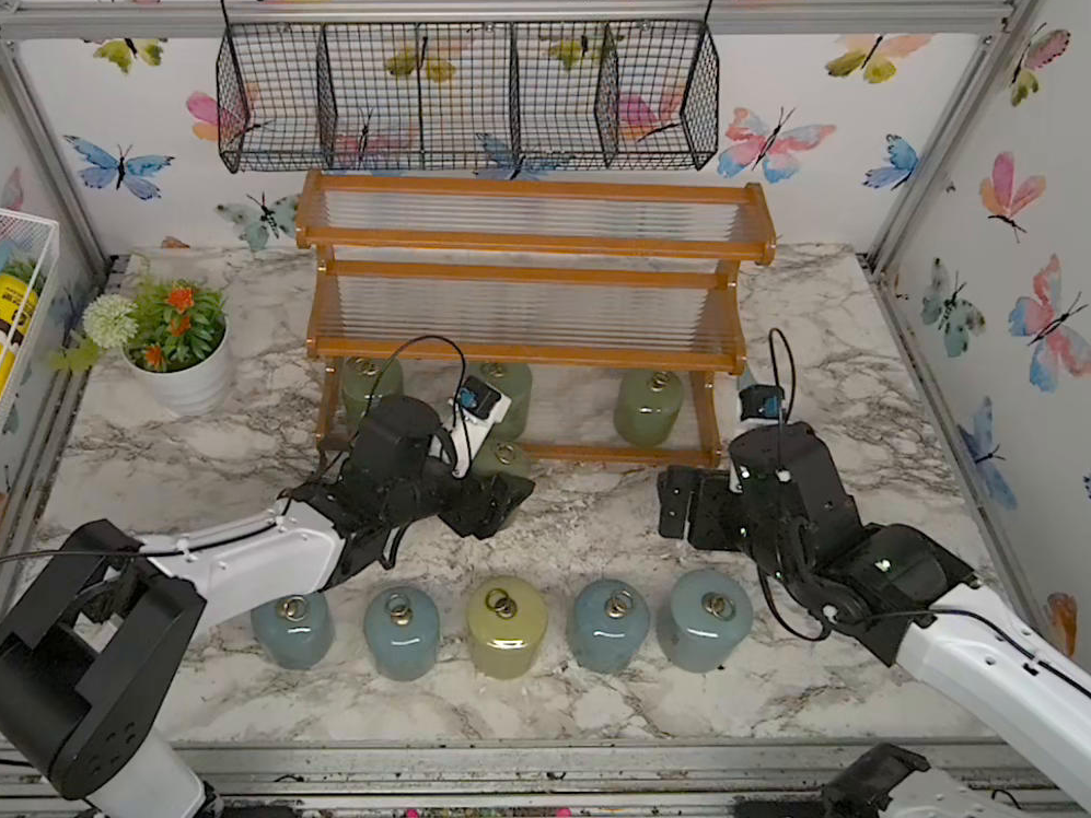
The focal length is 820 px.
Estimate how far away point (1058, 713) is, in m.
0.467
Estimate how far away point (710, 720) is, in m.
0.831
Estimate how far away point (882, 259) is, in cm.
124.5
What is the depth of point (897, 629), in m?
0.527
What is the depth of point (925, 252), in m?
1.202
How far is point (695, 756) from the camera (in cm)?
82.7
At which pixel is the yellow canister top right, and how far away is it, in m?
(508, 622), 0.805 m
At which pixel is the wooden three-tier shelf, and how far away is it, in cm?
(601, 319), 116.5 cm
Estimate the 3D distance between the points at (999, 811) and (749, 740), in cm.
26.5
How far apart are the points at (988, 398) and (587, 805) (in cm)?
71.2
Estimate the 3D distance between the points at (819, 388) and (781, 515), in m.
0.553
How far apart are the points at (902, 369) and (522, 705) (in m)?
0.685
